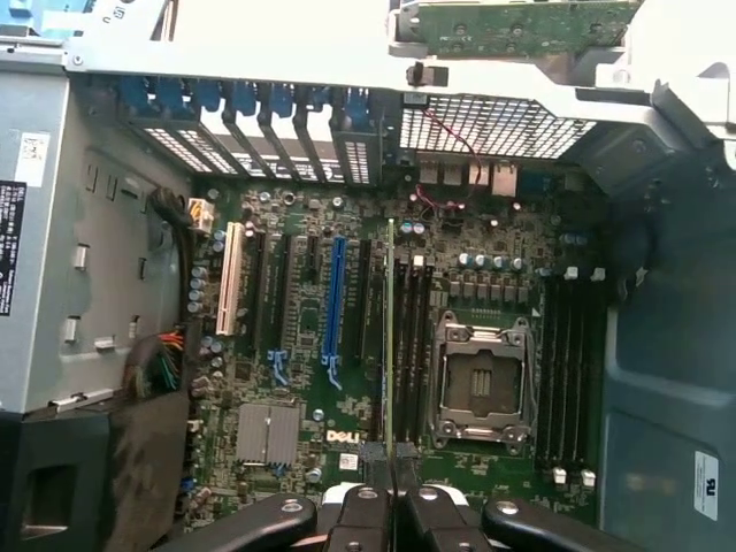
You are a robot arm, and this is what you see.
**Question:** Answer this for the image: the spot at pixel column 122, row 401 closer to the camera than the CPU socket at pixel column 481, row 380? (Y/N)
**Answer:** Y

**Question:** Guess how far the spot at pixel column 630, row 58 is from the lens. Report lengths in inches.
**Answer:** 15.0 in

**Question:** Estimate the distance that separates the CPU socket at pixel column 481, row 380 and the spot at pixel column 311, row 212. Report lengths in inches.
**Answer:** 7.2 in

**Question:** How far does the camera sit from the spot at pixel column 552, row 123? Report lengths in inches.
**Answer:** 10.2 in

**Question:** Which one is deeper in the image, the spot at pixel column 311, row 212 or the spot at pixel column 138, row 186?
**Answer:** the spot at pixel column 311, row 212

